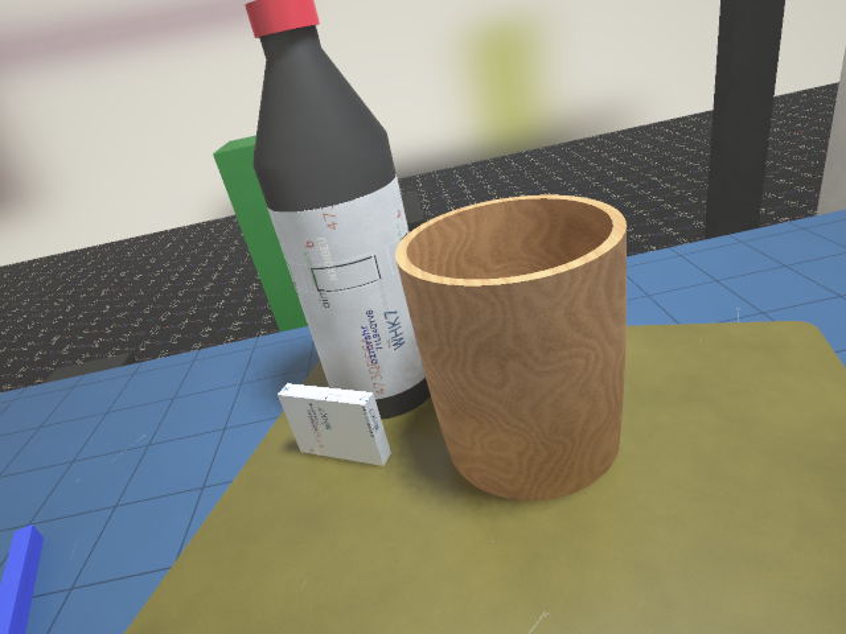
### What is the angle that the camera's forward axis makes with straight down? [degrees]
62 degrees

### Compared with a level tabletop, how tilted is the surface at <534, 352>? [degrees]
89 degrees

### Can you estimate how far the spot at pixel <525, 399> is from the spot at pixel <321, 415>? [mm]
113 millimeters

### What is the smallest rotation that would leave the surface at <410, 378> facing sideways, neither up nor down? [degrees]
0 degrees

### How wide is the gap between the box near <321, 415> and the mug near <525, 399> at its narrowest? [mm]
28 millimeters

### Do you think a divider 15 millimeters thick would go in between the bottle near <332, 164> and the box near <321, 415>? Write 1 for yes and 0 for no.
1

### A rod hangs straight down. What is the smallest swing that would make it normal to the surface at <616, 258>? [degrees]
90 degrees

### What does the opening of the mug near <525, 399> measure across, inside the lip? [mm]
84 millimeters

